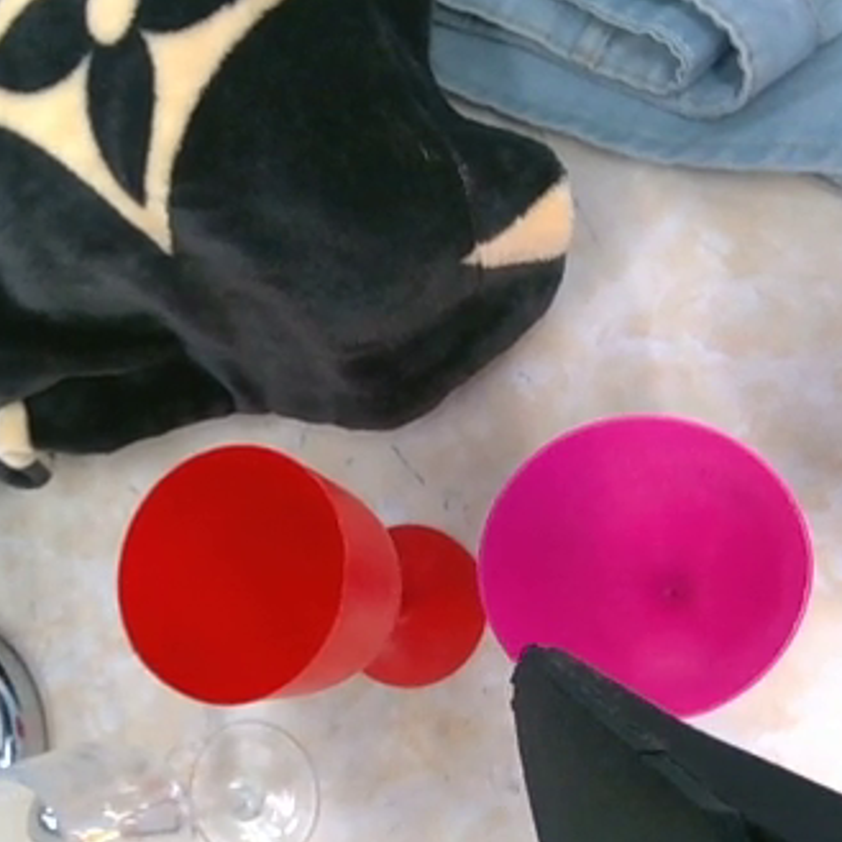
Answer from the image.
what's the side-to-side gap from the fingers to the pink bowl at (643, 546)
right by 102 millimetres
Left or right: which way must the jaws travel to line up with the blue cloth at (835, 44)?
right
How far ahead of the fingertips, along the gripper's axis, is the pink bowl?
90 millimetres
